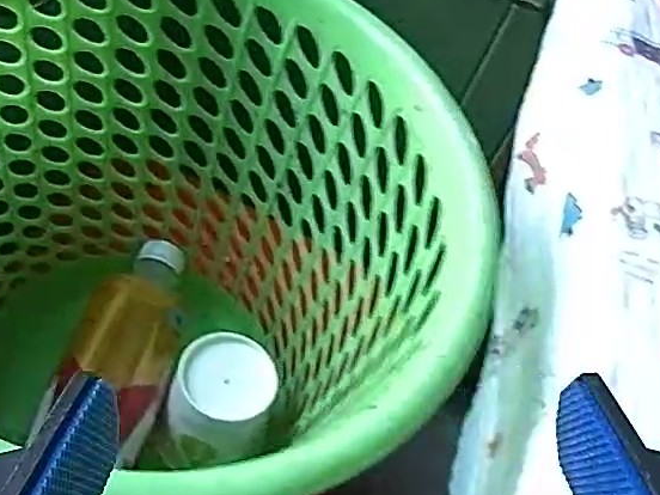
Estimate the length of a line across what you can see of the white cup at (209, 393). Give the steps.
Real size ≈ 5.4 cm
Opposite edges: (171, 384), (272, 410)
Size in the image = sqrt((272 - 171)^2 + (410 - 384)^2) = 104 px
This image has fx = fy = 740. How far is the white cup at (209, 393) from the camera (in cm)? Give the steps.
Distance from the camera = focal length * real size / size in the image = 740 * 5.4 / 104 = 38.4 cm
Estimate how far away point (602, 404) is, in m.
0.101
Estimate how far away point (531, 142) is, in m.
0.416
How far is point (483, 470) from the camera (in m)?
0.262
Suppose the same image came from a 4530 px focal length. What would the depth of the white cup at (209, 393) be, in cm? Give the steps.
Distance from the camera = focal length * real size / size in the image = 4530 * 5.4 / 104 = 235.2 cm
